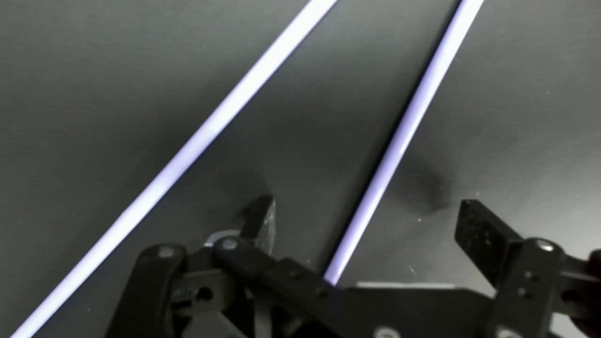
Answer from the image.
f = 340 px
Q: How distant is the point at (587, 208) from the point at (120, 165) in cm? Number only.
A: 22.9
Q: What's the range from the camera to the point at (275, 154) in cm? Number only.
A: 14.7
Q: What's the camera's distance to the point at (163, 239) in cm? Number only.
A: 15.6
